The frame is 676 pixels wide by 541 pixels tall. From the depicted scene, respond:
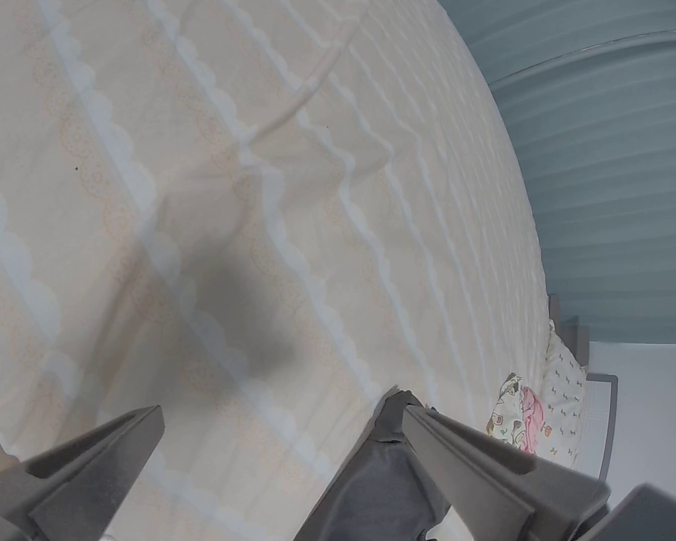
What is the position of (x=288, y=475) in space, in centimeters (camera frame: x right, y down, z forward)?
(-3.0, 15.2, 15.9)

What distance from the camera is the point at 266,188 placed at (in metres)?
0.170

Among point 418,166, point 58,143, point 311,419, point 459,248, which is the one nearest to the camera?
point 58,143

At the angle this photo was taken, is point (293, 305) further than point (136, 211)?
Yes

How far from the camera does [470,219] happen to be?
42.7cm

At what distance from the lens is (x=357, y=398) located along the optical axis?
0.213 meters

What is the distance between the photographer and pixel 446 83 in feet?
1.582

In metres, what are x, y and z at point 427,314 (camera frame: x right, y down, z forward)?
(0.104, 0.049, 0.299)

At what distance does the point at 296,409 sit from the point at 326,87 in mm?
281

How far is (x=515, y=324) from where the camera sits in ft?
2.062

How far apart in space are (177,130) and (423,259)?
0.266 m

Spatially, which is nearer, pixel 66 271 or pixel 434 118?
pixel 66 271

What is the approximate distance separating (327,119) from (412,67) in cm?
29.0

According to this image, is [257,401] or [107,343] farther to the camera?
[257,401]

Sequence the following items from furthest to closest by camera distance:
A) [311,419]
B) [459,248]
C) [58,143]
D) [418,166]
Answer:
[459,248] → [418,166] → [311,419] → [58,143]

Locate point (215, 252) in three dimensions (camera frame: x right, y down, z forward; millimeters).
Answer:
(-71, -12, 142)

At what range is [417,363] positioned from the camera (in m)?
0.281

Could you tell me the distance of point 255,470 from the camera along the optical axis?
14.3 cm

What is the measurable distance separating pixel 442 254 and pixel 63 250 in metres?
0.366

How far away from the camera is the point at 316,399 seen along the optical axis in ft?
0.600

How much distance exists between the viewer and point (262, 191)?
0.551ft

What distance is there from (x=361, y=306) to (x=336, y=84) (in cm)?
21.7

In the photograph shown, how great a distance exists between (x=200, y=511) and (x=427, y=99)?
0.558 m
